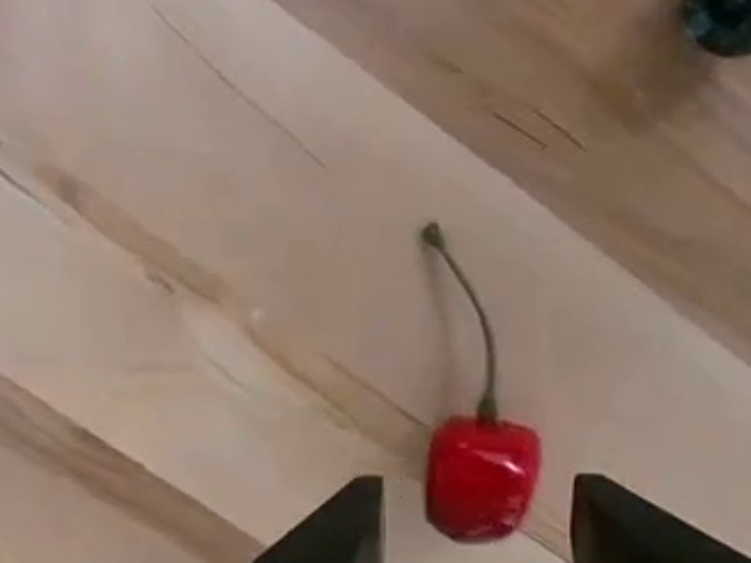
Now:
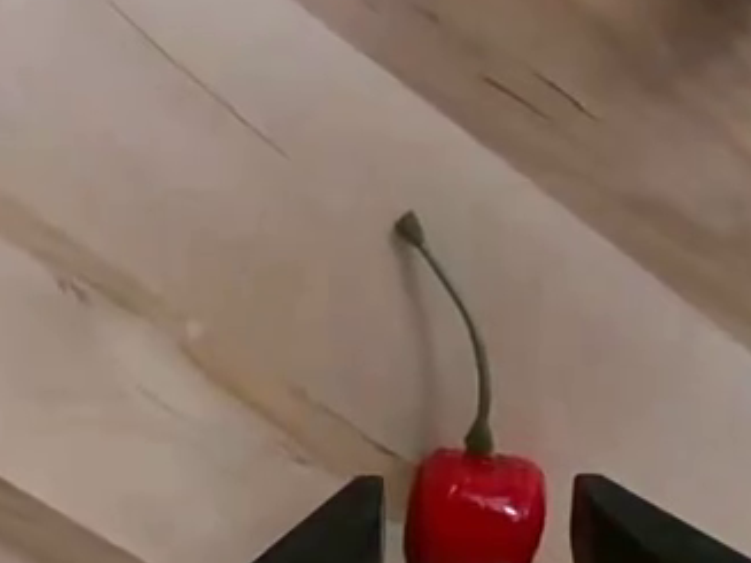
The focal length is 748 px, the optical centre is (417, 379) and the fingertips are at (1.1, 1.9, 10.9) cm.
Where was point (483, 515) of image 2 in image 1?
[488, 469]
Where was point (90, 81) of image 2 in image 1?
[180, 113]
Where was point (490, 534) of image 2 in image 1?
[493, 484]
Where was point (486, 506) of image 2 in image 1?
[491, 461]
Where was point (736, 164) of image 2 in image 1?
[700, 185]
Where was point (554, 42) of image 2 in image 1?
[549, 86]
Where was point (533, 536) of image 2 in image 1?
[529, 486]
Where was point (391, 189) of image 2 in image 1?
[417, 201]
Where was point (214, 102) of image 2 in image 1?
[276, 129]
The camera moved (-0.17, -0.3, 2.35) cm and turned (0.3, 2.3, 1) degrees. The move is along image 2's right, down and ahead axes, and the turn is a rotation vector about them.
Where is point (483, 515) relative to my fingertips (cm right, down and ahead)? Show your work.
In image 1: (488, 469)
Lens distortion: small
Without the rotation = (488, 469) rotated by (-0.3, -2.3, -1) degrees = (459, 472)
Disparity in y = 472 − 515 = -43 px
Pixels from centre = 472 − 379 = 93 px
Depth = (focal length × move down − pixels from centre × move ahead) / disparity = (748 × (-0.3) − 93 × 2.35) / (-43) = (-224.4 − 218.55) / (-43) = -442.95 / (-43) = 10.3 cm
Right of the camera = (x − centre x) × depth / focal length = (483 − 417) × 10.3 / 748 = 0.9 cm
Down from the camera = (y − centre y) × depth / focal length = (515 − 379) × 10.3 / 748 = 1.9 cm
From the fingertips = (right, down, depth) − fingertips = (0.9, 1.9, 10.3) − (1.1, 1.9, 10.9) = (-0.2, 0.0, -0.6) cm
Is that point where the fingertips would close? yes
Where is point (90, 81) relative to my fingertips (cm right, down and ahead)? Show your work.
In image 1: (180, 113)
Lens distortion: small
Without the rotation = (180, 113) rotated by (-0.3, -2.3, -1) degrees = (142, 118)
Disparity in x = 142 − 90 = 52 px
Pixels from centre = 142 − 417 = -275 px
Depth = (focal length × move right − pixels from centre × move ahead) / disparity = (748 × (-0.17) − (-275) × 2.35) / 52 = (-127.16 − (-646.25)) / 52 = 519.09 / 52 = 10.0 cm
Right of the camera = (x − centre x) × depth / focal length = (90 − 417) × 10.0 / 748 = -4.4 cm
Down from the camera = (y − centre y) × depth / focal length = (81 − 379) × 10.0 / 748 = -4.0 cm
From the fingertips = (right, down, depth) − fingertips = (-4.4, -4.0, 10.0) − (1.1, 1.9, 10.9) = (-5.5, -5.9, -0.9) cm
Is that point where the fingertips would close? no
